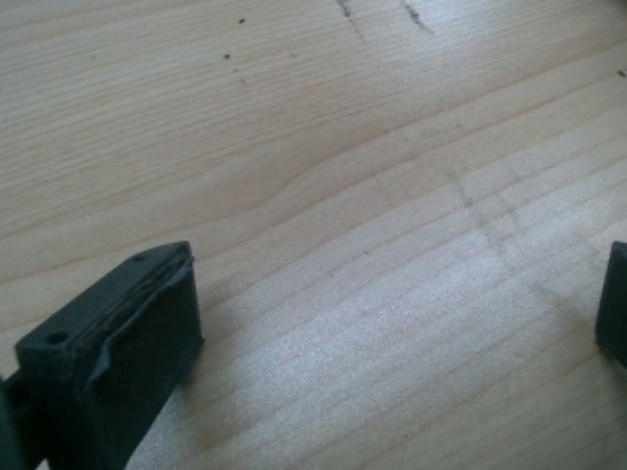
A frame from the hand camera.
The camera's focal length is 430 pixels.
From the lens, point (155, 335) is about 7.4cm away.
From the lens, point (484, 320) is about 9.6cm away.
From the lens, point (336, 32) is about 14.3cm away.
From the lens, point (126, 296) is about 7.0cm away.
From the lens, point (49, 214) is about 12.1cm away.
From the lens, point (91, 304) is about 6.7cm away.
